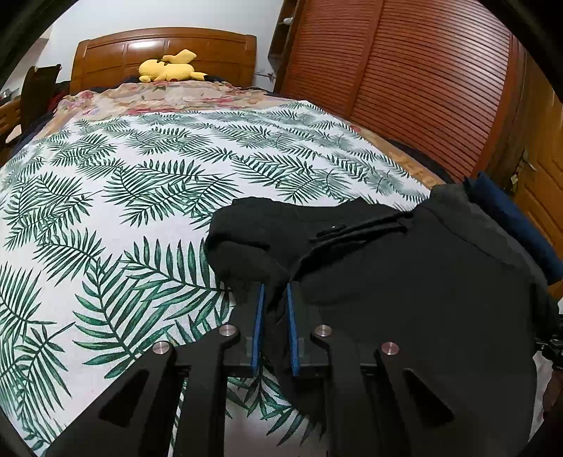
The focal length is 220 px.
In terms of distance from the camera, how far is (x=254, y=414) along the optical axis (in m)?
0.100

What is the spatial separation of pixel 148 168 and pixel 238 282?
25.7 centimetres

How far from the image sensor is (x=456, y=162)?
0.566 meters

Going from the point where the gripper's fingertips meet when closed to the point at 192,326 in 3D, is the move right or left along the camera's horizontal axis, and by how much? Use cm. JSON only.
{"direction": "left", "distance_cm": 5.9}

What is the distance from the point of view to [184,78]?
101.0cm

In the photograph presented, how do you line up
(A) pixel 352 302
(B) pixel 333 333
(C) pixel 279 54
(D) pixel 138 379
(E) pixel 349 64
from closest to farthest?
(D) pixel 138 379
(B) pixel 333 333
(A) pixel 352 302
(E) pixel 349 64
(C) pixel 279 54

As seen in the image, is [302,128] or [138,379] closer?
[138,379]

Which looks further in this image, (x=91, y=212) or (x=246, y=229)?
(x=91, y=212)

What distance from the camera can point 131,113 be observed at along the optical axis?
53.2 centimetres

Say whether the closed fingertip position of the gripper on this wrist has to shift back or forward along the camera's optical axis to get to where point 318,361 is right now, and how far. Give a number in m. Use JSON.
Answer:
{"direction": "back", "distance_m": 0.066}

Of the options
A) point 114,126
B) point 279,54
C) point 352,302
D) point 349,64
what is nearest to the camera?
point 352,302

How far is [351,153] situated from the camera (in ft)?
1.714

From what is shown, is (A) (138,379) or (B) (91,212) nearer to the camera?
(A) (138,379)

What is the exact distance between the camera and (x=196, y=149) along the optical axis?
36.0cm

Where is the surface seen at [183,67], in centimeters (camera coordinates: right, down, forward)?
(-59.6, -109.6, 98.5)

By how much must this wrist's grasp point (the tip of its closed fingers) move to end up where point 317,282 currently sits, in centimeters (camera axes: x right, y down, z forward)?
(2.6, -0.6, 0.1)

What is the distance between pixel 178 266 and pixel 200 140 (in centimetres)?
33.1

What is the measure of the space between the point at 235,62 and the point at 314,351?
1864 millimetres

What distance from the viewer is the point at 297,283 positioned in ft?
0.362

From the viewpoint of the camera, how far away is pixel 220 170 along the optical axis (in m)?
0.316

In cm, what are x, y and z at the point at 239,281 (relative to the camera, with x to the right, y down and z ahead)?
(-2.4, 3.0, 14.2)

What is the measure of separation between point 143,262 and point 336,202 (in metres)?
0.262

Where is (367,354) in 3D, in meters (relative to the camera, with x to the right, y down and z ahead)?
(0.034, 0.044, 0.066)

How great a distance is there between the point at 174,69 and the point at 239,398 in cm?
156.0

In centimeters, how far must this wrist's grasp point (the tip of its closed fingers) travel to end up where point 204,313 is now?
6.1

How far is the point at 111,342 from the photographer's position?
0.345 feet

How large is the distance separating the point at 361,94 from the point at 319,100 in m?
0.308
